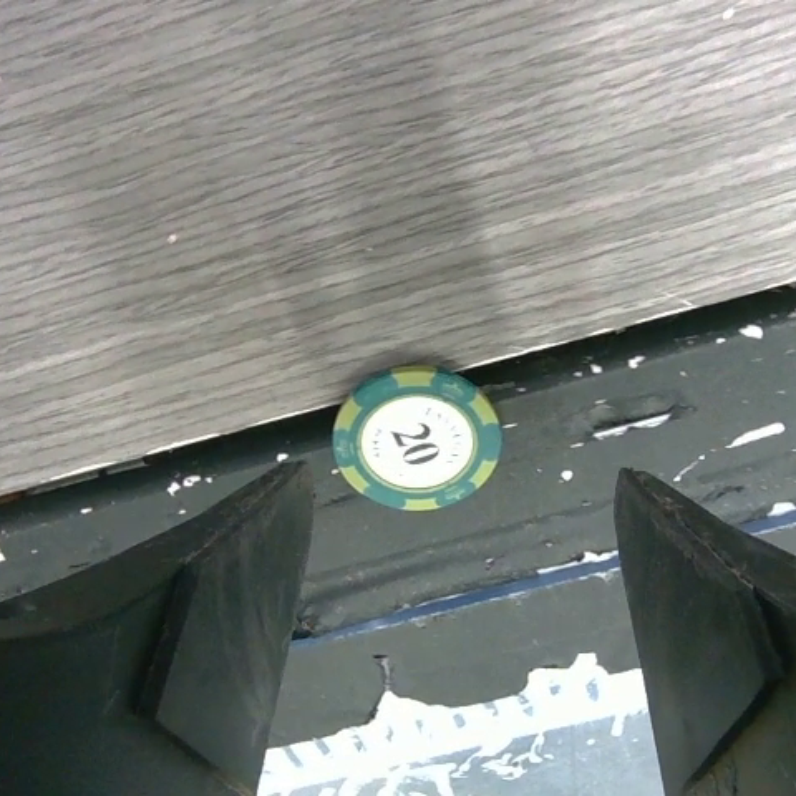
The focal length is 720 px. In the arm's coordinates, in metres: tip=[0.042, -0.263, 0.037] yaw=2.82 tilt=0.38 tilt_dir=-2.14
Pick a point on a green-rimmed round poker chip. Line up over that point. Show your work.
Green-rimmed round poker chip: at (417, 438)
Going straight down, the gripper lands at: (449, 432)
Gap right in the image ≈ -0.008 m
Gap up in the image ≈ -0.002 m
Image right, in the arm's axes = (cos(yaw), sin(yaw)) = (cos(2.82), sin(2.82)) = (-0.949, 0.316)
Image up, in the arm's axes = (-sin(yaw), cos(yaw)) = (-0.316, -0.949)
Move = gap right * image right + gap up * image up = -0.008 * (-0.949, 0.316) + (-0.002) * (-0.316, -0.949) = (0.008, -0.001) m
New position = tip + move = (0.042, -0.263) + (0.008, -0.001) = (0.050, -0.264) m
Distance to move = sqrt(0.008^2 + (-0.001)^2) = 0.008 m
Lined up to begin with (within 0.02 m)? 0.008 < 0.02, so yes
